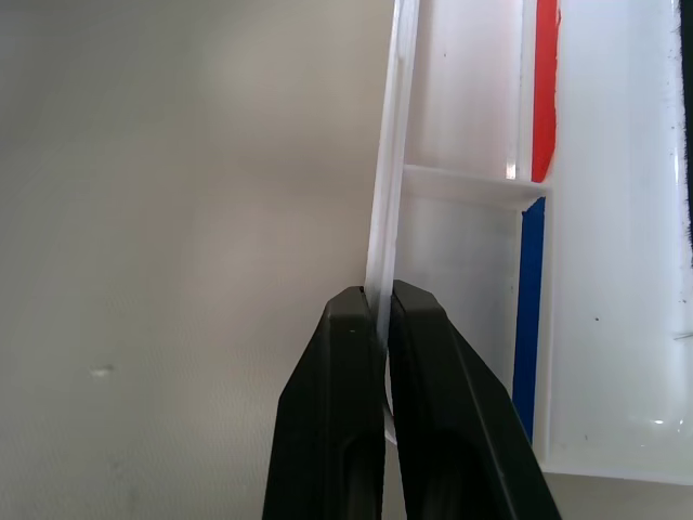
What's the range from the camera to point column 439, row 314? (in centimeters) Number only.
7.5

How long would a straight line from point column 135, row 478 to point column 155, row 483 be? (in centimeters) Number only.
0.5

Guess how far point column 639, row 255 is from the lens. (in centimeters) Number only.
10.8

